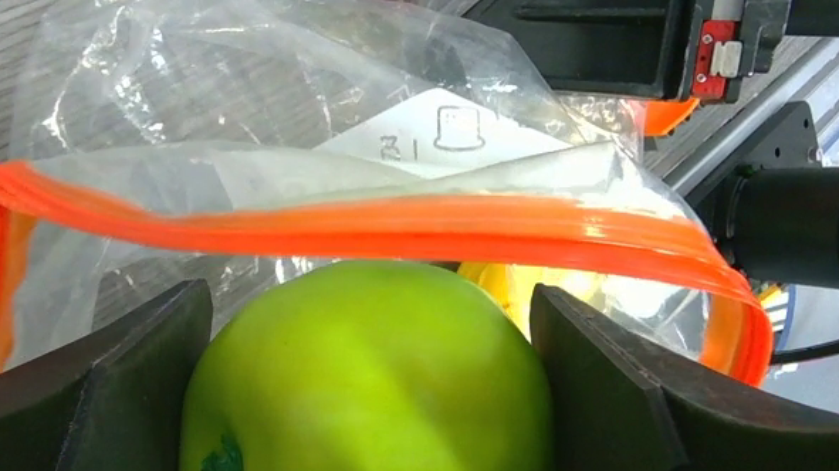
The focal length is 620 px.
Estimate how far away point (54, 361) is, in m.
0.10
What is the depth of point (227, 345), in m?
0.11
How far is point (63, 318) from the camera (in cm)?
17.2
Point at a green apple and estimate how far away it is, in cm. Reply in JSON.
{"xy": [365, 413], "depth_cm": 9.5}
